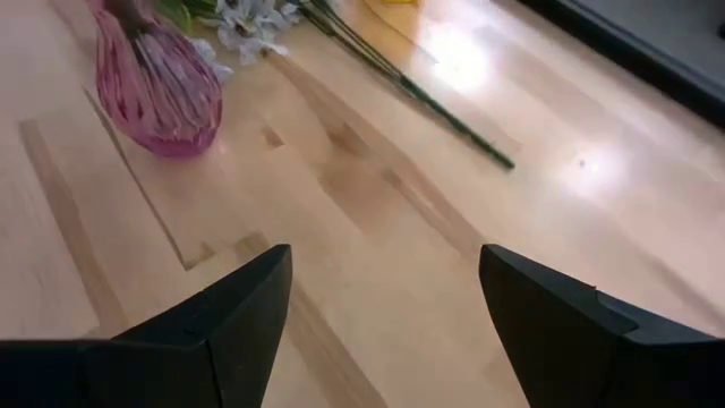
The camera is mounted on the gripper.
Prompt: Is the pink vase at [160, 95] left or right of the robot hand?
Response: left

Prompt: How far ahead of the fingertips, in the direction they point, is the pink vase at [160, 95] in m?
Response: 0.091 m

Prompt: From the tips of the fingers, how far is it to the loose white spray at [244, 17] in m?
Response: 0.244 m

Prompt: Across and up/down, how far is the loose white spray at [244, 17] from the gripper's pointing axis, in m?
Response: 0.098 m left, 0.087 m up

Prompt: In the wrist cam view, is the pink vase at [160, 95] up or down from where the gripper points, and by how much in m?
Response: 0.041 m up

